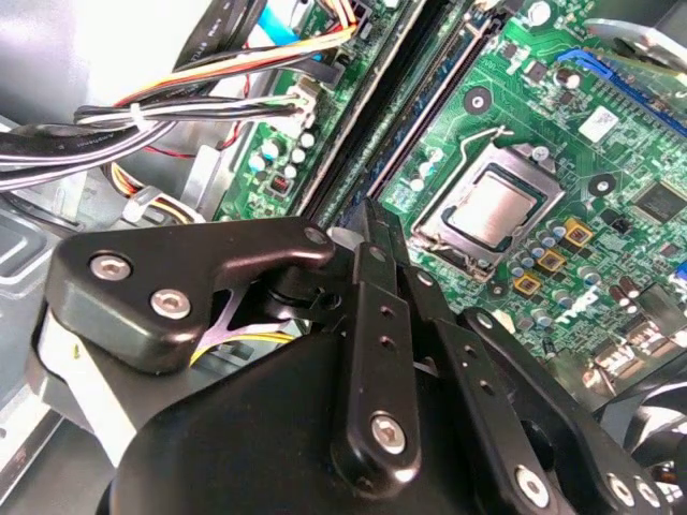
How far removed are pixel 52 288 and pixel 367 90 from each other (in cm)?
14.2

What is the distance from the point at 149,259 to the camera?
3.20 inches

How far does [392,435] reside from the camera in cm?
6.5

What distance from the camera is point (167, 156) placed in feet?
0.749

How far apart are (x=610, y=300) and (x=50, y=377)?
0.260m

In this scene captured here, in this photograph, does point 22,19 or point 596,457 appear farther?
point 22,19

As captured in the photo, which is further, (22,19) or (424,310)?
(22,19)

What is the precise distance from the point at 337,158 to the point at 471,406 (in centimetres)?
14.3

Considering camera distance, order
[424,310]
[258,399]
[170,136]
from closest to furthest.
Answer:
[258,399], [424,310], [170,136]

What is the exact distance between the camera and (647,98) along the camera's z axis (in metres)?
0.165

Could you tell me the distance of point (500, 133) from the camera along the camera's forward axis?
0.623ft

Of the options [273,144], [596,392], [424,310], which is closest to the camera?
[424,310]

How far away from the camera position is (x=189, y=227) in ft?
0.314

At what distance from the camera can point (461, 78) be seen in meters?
0.180

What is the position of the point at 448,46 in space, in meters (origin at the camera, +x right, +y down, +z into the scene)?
(0.043, -0.085, 0.172)

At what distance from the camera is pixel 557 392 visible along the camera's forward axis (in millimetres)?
106

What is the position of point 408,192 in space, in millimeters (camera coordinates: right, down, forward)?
(33, -31, 212)

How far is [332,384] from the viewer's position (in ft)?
0.258

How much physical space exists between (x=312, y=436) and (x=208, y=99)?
12.3 cm

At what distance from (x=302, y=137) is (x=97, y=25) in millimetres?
112

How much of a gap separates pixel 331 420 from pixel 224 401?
0.018 metres

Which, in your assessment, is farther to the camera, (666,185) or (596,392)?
(596,392)

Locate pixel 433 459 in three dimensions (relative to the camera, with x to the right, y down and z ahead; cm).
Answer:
(1.6, 3.5, 7.3)
